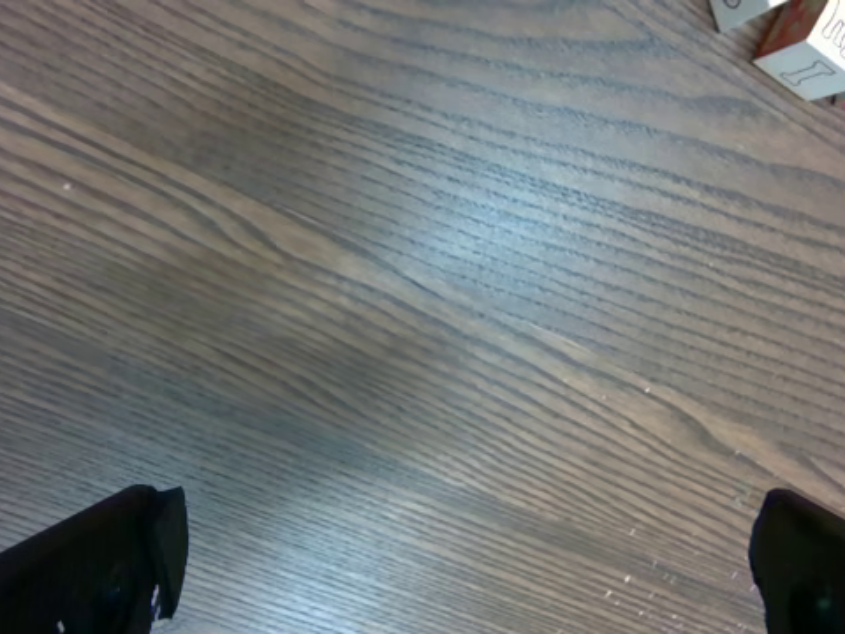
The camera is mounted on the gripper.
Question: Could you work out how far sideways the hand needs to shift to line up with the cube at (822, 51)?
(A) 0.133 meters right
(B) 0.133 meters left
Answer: A

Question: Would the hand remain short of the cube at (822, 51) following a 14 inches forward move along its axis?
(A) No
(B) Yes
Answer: A

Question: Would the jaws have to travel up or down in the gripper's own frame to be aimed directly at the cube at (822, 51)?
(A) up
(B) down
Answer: A

